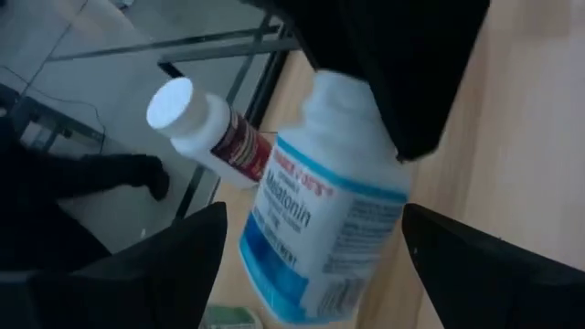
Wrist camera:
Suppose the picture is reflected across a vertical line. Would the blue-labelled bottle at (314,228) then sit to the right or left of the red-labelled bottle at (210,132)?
Left

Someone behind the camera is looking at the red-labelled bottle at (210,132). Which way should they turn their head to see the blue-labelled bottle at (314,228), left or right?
Right

